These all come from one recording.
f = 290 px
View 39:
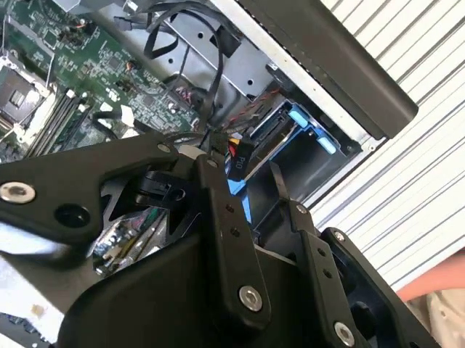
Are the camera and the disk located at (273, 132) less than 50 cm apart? yep
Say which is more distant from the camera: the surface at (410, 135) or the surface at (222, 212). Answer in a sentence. The farther one is the surface at (410, 135).
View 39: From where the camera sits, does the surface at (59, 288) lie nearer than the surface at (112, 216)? yep
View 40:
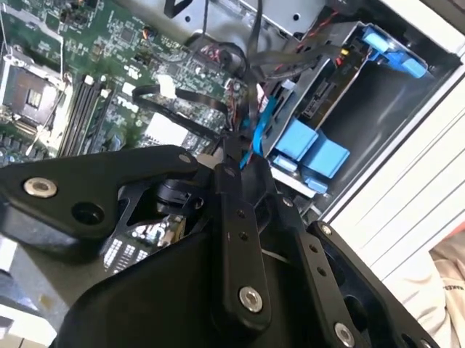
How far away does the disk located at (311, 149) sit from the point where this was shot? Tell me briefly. About 22.8 cm.
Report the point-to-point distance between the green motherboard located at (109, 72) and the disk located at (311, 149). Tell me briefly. Close to 24.6 cm.
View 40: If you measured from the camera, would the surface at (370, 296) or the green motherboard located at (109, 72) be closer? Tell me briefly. The surface at (370, 296), it seems.
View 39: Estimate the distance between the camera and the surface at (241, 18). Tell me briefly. 18.8 cm from the camera.
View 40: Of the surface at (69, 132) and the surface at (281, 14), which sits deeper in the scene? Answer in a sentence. I think the surface at (69, 132).
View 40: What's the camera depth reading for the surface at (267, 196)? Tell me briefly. Roughly 12.6 cm from the viewpoint.
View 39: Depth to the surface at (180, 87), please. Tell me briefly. About 35.0 cm.
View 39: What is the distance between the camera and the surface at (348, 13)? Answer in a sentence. It's about 33.1 cm away.
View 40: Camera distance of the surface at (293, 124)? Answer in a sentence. The camera is 21.0 cm from the surface at (293, 124).
